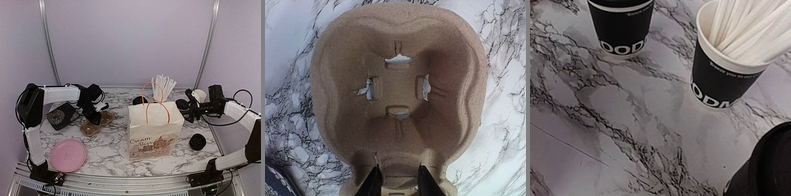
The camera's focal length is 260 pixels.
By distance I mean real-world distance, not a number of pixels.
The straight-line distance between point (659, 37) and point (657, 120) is one hundred twenty-eight millimetres.
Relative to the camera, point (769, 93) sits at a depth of three hundred forty-three millimetres.
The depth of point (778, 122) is three hundred twenty-two millimetres.
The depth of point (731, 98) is two hundred eighty-six millimetres.
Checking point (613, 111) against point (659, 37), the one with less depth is point (613, 111).
